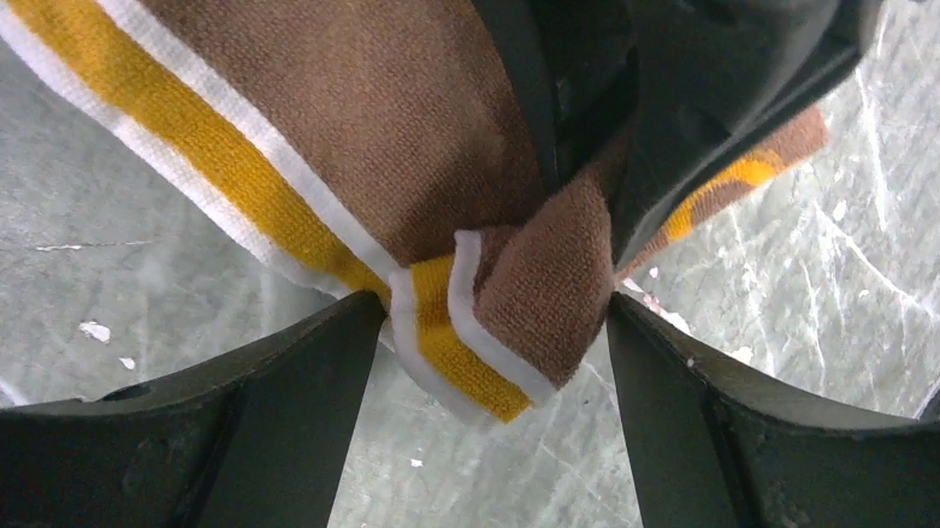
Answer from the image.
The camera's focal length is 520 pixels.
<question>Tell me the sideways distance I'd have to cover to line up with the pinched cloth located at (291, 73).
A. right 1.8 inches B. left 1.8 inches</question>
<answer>B.</answer>
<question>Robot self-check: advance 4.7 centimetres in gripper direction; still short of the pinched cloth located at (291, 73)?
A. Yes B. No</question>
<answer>B.</answer>
